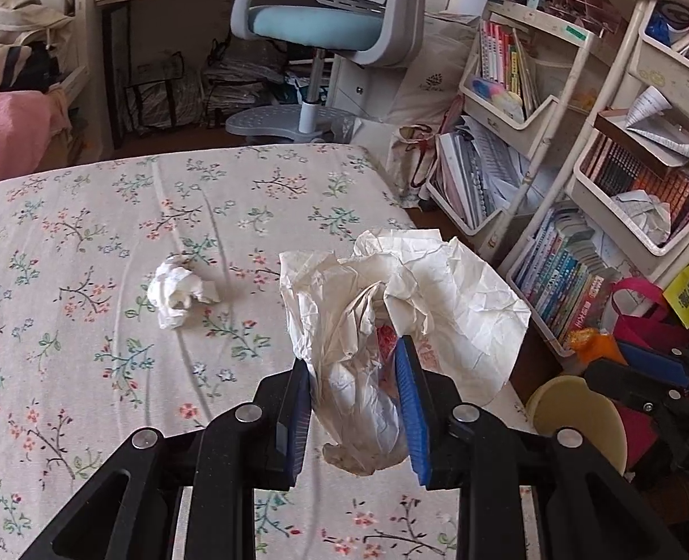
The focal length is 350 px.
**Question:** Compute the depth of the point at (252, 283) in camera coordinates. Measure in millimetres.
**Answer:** Close to 256 mm.

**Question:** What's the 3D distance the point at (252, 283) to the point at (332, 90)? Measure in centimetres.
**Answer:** Close to 116.7 cm.

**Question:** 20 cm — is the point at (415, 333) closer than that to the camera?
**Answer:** yes

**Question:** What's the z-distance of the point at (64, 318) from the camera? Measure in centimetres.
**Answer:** Estimated at 19.7 cm.

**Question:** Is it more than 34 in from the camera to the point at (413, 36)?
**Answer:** no

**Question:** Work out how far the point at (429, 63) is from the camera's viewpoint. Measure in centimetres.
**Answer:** 75.6 cm, roughly.

